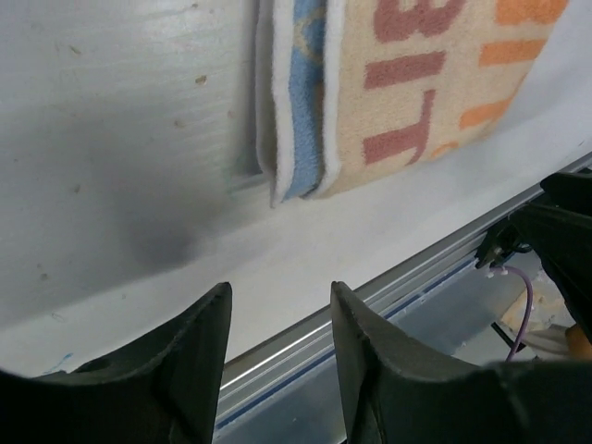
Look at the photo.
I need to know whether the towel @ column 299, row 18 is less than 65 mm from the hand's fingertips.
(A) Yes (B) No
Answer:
(B)
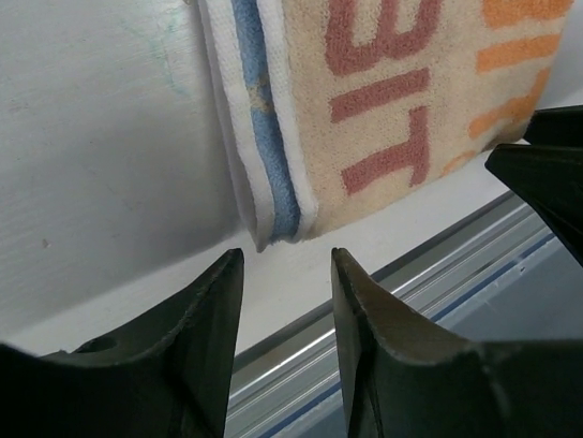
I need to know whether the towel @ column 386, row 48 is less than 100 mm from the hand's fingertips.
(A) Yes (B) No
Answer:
(A)
